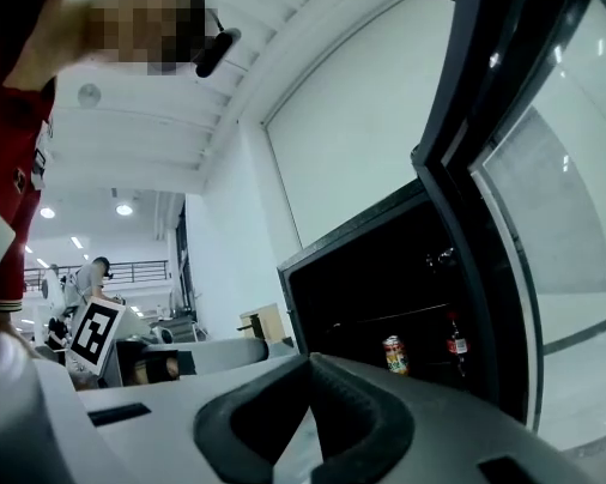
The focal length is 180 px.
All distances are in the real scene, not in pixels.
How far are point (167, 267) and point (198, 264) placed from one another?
13.734 feet

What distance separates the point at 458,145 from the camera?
0.114 meters

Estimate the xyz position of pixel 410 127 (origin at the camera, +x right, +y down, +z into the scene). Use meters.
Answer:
(0.524, -0.587, 0.760)

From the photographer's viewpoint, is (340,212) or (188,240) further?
(188,240)

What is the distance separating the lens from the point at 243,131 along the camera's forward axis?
1494 mm

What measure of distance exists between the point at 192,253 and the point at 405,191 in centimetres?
320.3

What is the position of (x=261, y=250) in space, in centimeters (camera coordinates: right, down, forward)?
(-27.9, 5.8, 120.6)

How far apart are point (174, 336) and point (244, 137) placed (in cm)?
213.7

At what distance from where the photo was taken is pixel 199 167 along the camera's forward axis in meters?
2.274

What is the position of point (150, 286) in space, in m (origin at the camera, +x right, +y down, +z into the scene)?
(-4.955, 1.311, 4.763)

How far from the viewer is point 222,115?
174.0cm

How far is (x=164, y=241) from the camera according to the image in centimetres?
547.7

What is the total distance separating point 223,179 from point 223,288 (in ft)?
3.744

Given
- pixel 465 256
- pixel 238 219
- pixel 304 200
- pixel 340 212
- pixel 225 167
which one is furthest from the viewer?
pixel 225 167

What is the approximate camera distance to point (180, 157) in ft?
6.670

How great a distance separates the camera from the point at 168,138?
1.751m

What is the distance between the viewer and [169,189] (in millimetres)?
2092

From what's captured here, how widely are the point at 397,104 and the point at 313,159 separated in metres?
0.623

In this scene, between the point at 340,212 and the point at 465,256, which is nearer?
the point at 465,256

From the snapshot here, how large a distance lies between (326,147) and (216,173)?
1.489m

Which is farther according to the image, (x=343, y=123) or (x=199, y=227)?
(x=199, y=227)

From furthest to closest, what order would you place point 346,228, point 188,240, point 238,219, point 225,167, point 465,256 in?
1. point 188,240
2. point 225,167
3. point 238,219
4. point 346,228
5. point 465,256

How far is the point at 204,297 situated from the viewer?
7.349 ft
